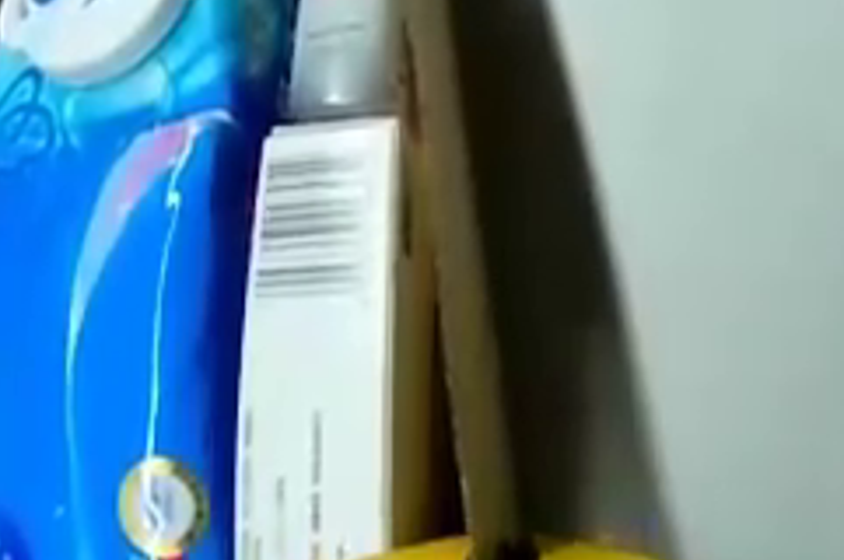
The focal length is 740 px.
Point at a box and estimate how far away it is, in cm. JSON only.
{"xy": [330, 474], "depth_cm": 11.4}
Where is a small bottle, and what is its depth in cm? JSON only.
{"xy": [344, 19], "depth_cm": 19.8}
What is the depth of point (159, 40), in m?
0.178
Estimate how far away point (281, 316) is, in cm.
12.6
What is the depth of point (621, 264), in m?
0.188
